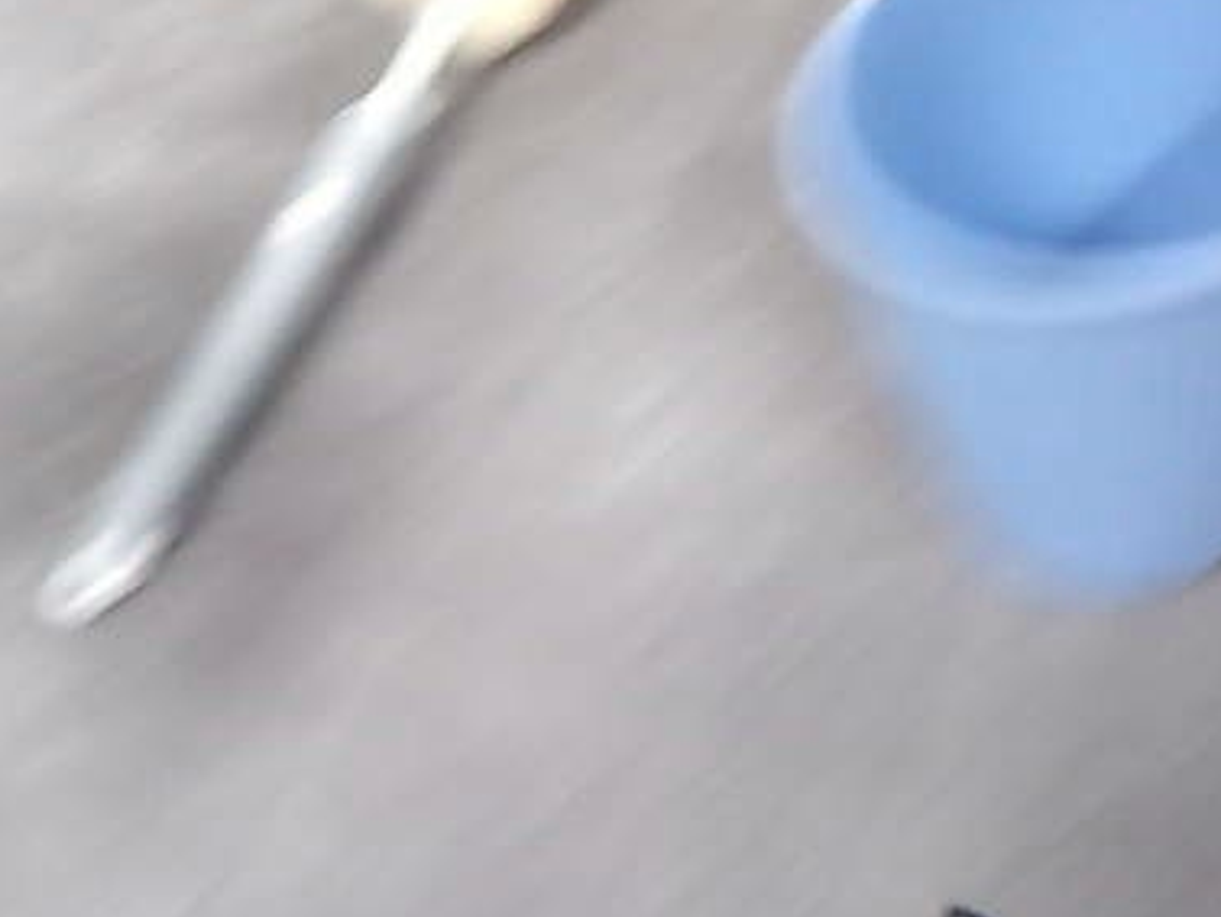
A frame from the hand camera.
1. Tell me how long the brush handle is, end to end.
19.1 centimetres, roughly.
2. How much jaw opening does the brush handle require?
I'd put it at 2.2 centimetres.
